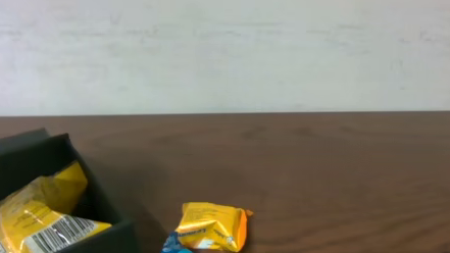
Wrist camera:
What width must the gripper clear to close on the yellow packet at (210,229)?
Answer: 4.1cm
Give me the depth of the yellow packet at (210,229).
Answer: 30.8cm
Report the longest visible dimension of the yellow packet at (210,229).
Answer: 6.1cm
